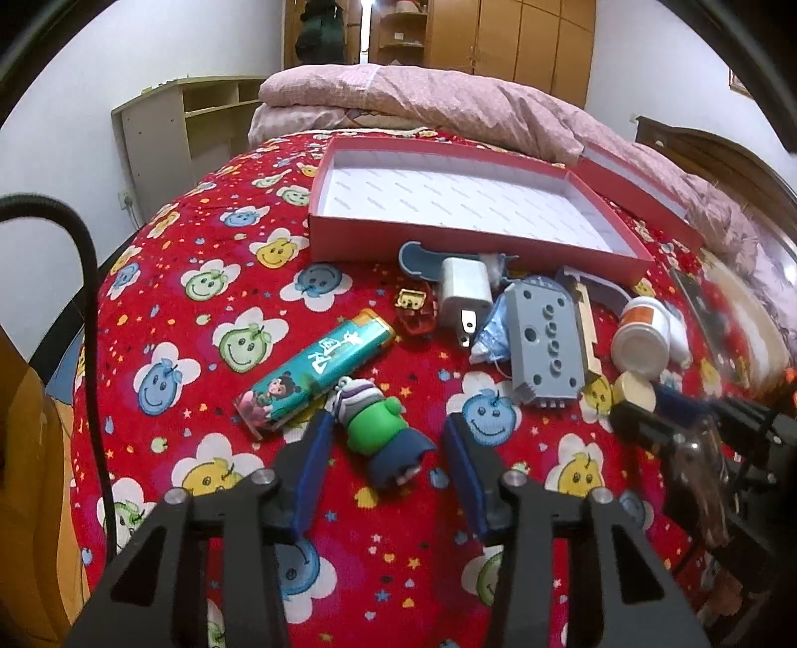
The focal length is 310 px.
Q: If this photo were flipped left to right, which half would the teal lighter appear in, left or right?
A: Right
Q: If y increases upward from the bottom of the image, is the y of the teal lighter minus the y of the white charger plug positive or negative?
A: Negative
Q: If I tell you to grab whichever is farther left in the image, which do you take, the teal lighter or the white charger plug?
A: The teal lighter
